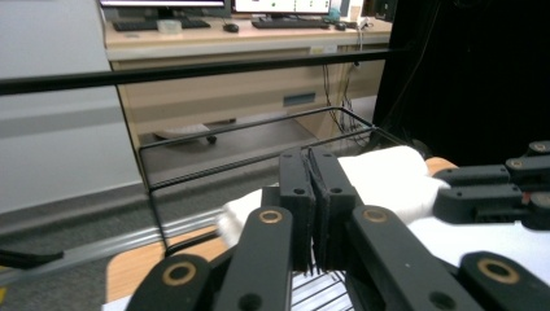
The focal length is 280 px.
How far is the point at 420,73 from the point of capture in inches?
56.19

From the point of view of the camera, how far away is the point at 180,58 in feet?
3.959

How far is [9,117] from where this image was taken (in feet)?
3.419

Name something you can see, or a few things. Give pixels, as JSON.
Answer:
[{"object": "towel", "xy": [391, 175]}]

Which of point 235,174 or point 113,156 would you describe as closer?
point 113,156

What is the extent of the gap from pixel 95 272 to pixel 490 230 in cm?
126.9

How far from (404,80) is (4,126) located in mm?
1753

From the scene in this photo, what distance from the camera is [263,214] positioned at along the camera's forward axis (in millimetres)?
73

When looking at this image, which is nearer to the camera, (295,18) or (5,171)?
(5,171)

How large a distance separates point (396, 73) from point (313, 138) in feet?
2.380

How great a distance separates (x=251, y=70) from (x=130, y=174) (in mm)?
810

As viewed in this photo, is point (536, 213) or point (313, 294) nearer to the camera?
point (536, 213)

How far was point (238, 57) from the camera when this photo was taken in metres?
1.326

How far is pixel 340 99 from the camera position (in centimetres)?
175.8

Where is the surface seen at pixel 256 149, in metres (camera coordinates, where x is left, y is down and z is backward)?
(0.127, -0.040, -1.864)

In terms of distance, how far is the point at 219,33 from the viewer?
1330 millimetres

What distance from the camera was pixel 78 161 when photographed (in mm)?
1229

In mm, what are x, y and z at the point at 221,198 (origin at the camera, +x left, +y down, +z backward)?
(281, 224, -1461)
